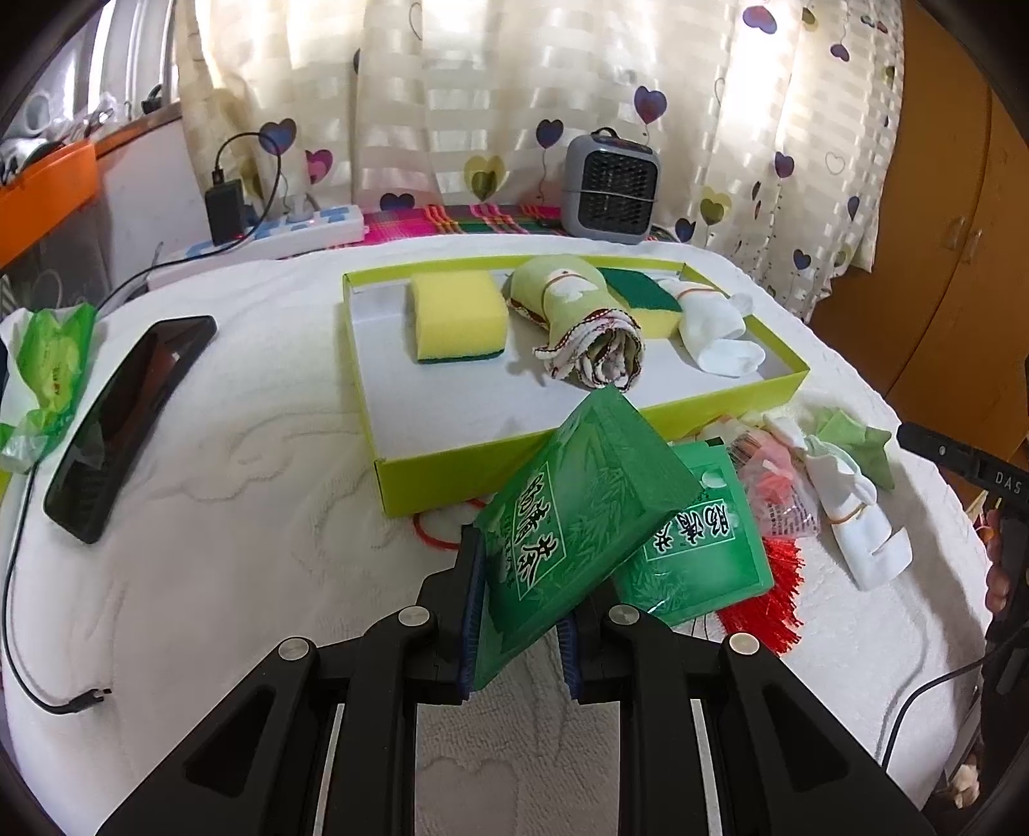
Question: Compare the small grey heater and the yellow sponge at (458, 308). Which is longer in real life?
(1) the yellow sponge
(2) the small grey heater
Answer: (2) the small grey heater

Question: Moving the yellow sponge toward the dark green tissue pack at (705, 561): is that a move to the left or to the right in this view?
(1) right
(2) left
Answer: (1) right

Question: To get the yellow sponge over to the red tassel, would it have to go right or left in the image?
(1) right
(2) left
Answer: (1) right

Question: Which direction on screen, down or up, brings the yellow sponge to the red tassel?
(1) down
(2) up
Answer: (1) down

